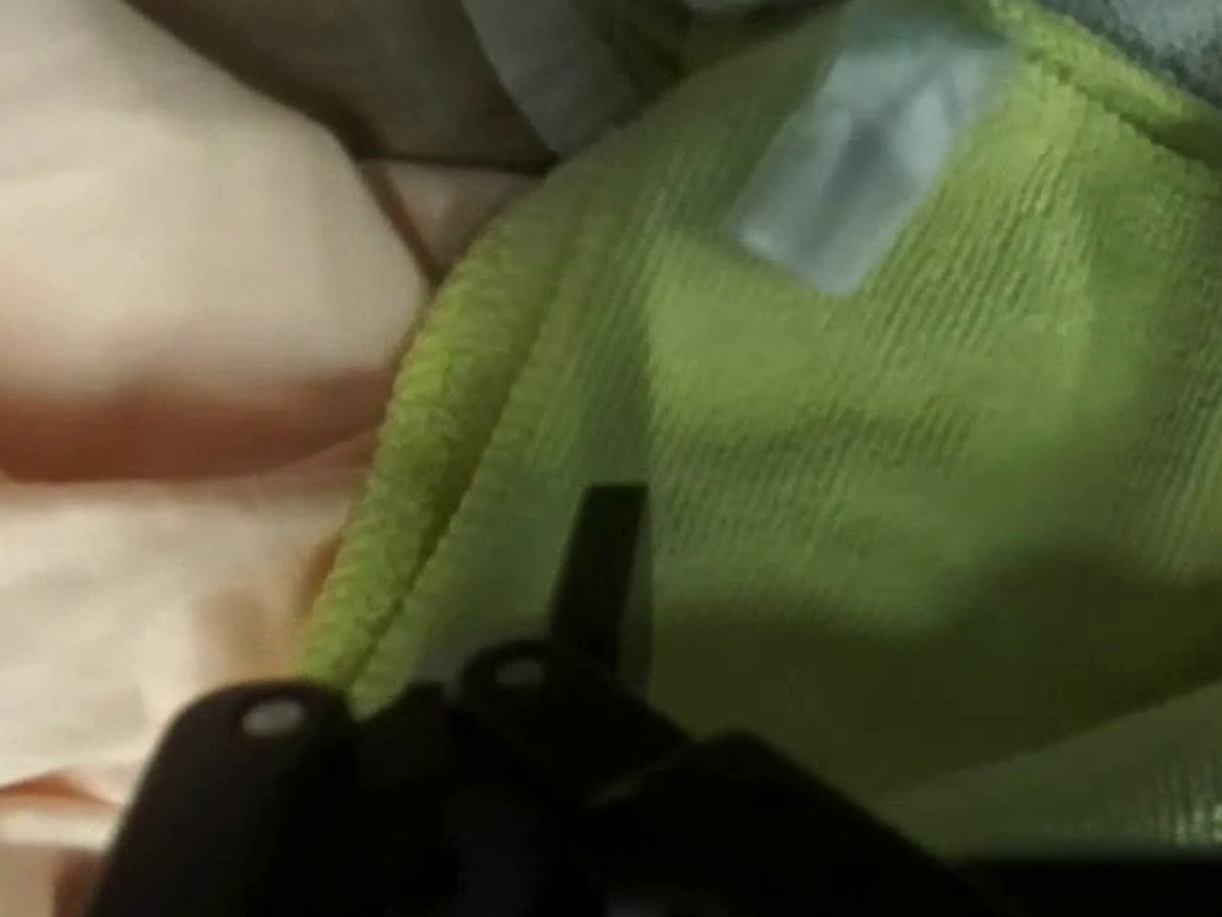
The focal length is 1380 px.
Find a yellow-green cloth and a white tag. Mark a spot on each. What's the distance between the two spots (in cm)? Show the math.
Yellow-green cloth: at (1030, 470), depth ≈ 17.0 cm
White tag: at (913, 74), depth ≈ 15.7 cm
Difference across the image ≈ 4.9 cm
Depth difference = 17.0 − 15.7 = 1.3 cm
Straight-line distance = √(difference across the image² + depth difference²) = √(4.9² + 1.3²) = 5.1 cm
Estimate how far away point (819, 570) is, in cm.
16.3
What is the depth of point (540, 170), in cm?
18.5
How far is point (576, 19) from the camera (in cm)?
16.5
